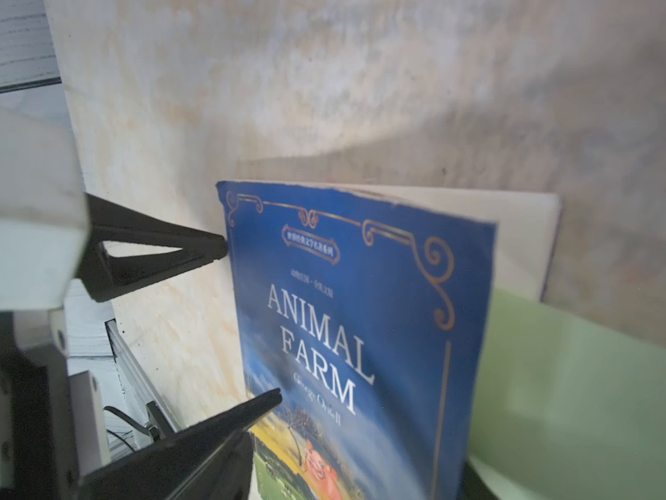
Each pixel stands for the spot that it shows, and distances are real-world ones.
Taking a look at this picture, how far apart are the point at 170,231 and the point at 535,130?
14.8 centimetres

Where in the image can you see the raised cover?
(352, 305)

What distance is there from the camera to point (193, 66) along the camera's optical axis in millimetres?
163

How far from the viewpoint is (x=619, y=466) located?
0.071 m

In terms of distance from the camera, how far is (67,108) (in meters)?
0.410

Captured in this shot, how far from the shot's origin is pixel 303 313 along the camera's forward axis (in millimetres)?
125

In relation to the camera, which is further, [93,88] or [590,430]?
[93,88]

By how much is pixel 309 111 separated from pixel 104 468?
0.399ft

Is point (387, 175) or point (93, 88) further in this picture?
point (93, 88)

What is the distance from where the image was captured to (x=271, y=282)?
140mm

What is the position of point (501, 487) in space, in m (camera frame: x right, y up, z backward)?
(0.055, -0.072, -0.093)

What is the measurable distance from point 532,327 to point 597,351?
14 millimetres

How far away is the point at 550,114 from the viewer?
0.067 metres

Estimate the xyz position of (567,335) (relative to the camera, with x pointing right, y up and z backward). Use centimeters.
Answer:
(5.9, -2.0, -7.3)

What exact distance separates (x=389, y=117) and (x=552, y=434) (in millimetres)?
96

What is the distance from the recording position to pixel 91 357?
53.3 cm

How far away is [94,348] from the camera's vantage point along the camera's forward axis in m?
0.531

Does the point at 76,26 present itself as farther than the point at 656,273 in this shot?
Yes
